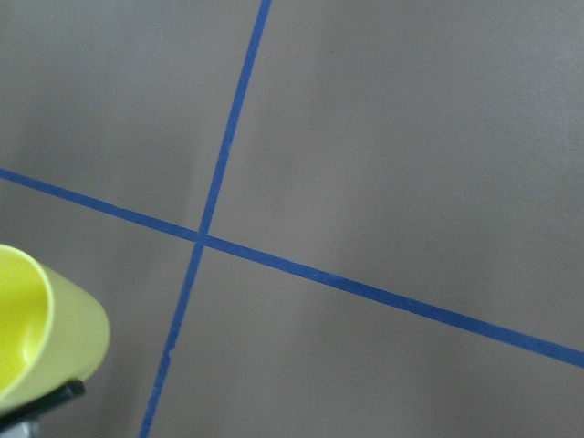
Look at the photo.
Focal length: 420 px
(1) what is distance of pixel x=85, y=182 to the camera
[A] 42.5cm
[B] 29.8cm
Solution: [A] 42.5cm
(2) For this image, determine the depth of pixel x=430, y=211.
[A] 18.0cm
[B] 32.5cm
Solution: [B] 32.5cm
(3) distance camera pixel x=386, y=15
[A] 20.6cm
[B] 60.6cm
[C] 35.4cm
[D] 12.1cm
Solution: [C] 35.4cm
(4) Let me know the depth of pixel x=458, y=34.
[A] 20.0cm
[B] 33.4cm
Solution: [B] 33.4cm
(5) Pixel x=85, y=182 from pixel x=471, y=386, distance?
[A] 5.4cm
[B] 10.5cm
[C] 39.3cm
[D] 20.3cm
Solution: [C] 39.3cm
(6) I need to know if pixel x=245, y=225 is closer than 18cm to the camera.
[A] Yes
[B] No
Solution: [B] No
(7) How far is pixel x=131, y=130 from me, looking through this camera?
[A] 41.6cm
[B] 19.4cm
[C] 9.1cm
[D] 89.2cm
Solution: [A] 41.6cm
